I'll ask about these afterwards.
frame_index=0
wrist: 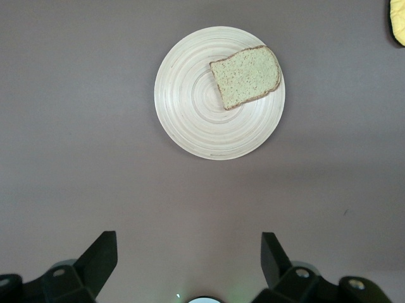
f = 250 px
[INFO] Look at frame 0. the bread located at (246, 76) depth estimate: 56 cm
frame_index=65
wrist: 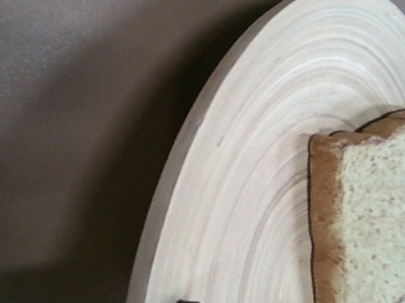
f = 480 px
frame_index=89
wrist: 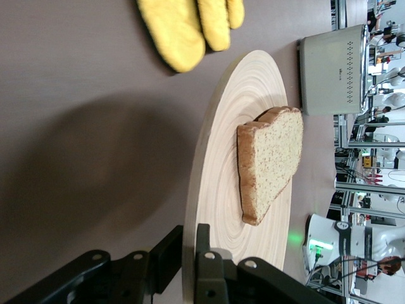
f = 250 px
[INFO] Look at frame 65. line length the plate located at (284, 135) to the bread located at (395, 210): 10 cm
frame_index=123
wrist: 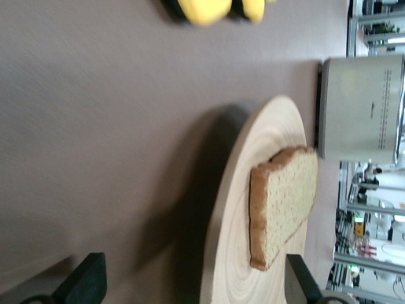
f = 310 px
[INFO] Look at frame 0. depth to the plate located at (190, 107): 60 cm
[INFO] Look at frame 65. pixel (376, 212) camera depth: 25 cm
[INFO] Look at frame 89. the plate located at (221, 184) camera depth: 20 cm
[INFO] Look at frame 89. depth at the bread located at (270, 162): 25 cm
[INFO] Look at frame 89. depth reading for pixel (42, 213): 20 cm
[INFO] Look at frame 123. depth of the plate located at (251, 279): 28 cm
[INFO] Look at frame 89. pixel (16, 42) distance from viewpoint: 18 cm
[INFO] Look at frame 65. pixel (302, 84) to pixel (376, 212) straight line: 9 cm
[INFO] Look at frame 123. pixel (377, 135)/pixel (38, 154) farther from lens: Pixel (377, 135)
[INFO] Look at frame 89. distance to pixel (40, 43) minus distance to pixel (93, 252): 8 cm
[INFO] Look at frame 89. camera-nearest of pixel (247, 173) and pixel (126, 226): Pixel (247, 173)
